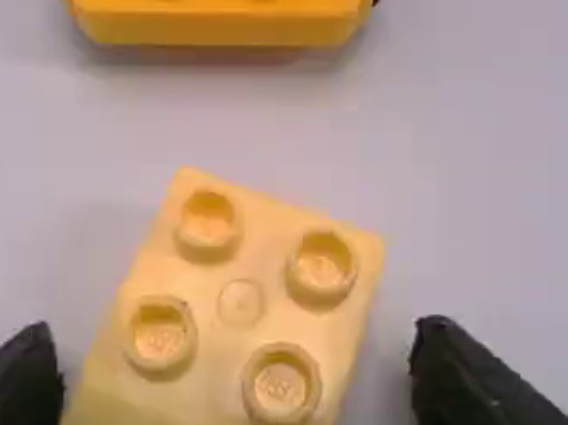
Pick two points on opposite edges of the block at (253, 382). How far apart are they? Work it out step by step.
True size ≈ 3.1 cm
Edge pixels: (101, 331), (340, 411)
Size in the image = √((340 − 101)² + (411 − 331)²) = 252 px
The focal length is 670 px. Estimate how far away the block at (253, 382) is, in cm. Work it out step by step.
Depth = focal length × true size ÷ size in the image = 670 × 3.1 ÷ 252 = 8.2 cm
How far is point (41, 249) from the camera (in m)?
0.11
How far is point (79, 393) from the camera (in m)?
0.08
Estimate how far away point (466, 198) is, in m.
0.12
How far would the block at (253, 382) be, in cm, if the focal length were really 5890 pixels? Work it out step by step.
Depth = focal length × true size ÷ size in the image = 5890 × 3.1 ÷ 252 = 72.5 cm
